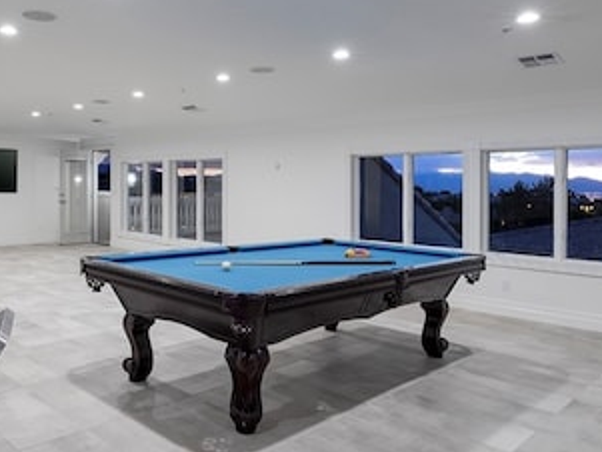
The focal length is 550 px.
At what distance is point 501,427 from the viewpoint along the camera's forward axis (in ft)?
11.0

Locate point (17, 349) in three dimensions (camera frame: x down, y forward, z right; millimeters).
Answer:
(959, 3930, -2193)

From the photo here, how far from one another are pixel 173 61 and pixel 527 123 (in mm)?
3863

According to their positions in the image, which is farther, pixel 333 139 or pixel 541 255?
pixel 333 139

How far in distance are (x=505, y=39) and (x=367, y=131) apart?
3.44 metres

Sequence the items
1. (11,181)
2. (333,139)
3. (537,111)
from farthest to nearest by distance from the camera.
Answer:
(11,181) > (333,139) > (537,111)

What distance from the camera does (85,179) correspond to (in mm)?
11620

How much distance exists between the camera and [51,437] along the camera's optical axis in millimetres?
2646

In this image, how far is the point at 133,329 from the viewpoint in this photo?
137 inches

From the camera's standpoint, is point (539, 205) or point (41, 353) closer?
point (41, 353)

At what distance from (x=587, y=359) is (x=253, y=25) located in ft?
12.0

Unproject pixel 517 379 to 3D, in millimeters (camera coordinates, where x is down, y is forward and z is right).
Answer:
(1043, 4238, 1415)

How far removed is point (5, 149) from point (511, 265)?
30.2ft

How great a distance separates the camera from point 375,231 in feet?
26.4

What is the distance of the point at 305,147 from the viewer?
8203 mm

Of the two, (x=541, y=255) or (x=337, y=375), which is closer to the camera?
(x=337, y=375)

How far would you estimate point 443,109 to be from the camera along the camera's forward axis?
6.87 metres

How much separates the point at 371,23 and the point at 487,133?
3.26 meters

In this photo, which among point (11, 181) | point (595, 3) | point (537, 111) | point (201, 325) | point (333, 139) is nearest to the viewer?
point (201, 325)

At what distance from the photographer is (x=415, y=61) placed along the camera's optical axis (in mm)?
4819

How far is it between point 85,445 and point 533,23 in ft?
12.1

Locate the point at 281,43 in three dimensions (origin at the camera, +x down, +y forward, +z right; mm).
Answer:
(-1406, 4242, -179)

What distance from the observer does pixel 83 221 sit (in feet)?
38.1
